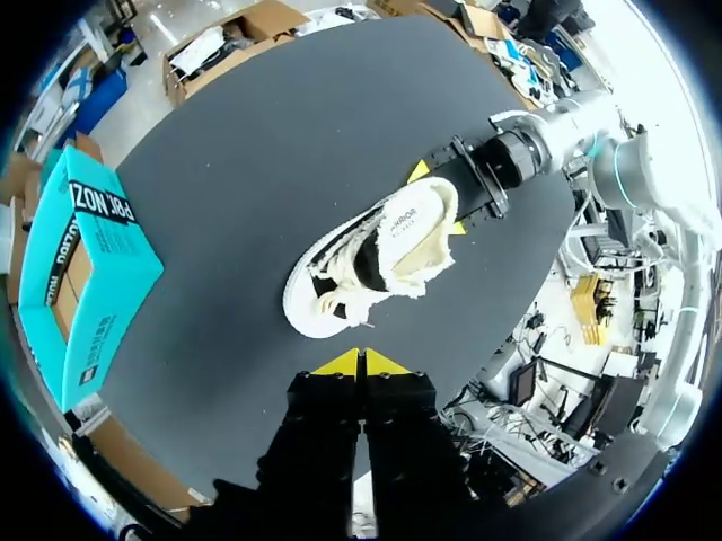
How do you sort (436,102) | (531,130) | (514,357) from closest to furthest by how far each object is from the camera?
(531,130)
(436,102)
(514,357)

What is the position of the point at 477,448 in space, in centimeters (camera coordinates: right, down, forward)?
(60.3, 96.9, 86.9)

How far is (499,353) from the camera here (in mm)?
987

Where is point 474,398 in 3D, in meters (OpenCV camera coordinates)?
(0.609, 0.736, 1.057)

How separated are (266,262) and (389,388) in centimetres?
24.7

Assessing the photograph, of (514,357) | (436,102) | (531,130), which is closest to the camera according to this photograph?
(531,130)

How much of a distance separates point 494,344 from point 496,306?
0.234 feet

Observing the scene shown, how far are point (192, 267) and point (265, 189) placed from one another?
0.474ft

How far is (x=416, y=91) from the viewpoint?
1.091 feet

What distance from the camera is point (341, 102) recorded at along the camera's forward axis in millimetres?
302

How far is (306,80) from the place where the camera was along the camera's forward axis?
0.29 metres

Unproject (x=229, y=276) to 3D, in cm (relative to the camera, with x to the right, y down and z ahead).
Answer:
(-17.1, 1.5, 27.1)

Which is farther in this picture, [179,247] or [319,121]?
[319,121]

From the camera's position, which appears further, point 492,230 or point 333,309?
point 492,230

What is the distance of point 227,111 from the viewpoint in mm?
263

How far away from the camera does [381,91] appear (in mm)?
317

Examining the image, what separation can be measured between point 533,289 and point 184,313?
1.967 feet

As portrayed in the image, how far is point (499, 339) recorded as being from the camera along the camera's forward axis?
1.204ft

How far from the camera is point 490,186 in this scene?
275 millimetres

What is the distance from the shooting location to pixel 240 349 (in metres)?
0.27

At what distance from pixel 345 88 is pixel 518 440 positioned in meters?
1.30

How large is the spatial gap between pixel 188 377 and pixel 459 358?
1.394 ft
